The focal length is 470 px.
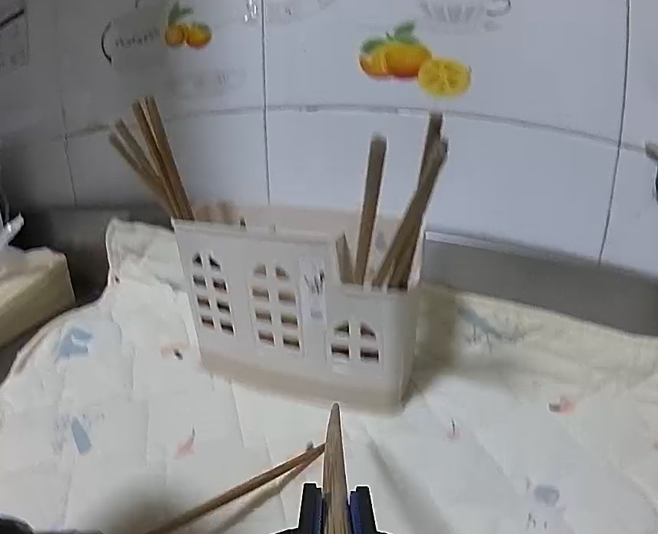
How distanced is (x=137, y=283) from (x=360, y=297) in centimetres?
33.0

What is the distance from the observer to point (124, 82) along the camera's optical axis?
1.689ft

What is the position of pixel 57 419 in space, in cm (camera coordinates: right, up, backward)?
(-23.8, -11.9, -34.7)

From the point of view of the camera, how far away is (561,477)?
0.282 meters

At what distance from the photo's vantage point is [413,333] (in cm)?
35.9

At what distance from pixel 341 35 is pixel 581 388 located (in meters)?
0.381

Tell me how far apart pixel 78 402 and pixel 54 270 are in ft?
0.870

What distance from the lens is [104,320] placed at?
1.606 ft

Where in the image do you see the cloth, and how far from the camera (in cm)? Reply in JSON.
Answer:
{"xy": [560, 472], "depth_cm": 28.7}

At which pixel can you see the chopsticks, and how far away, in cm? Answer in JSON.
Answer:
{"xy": [154, 167], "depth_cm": 35.0}

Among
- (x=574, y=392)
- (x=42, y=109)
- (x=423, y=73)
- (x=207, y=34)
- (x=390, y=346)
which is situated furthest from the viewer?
(x=42, y=109)

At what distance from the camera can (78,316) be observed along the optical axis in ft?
1.596

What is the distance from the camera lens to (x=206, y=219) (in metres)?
0.401

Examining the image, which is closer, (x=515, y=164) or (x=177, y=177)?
(x=177, y=177)

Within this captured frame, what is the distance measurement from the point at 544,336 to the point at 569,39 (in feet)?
0.861

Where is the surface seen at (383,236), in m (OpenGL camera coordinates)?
(0.040, 0.024, -0.358)

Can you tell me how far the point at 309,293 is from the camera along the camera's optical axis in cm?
33.5

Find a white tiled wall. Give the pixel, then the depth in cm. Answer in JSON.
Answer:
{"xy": [560, 11], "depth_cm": 32.1}

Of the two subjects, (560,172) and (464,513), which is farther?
(560,172)

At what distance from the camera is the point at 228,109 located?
477 mm
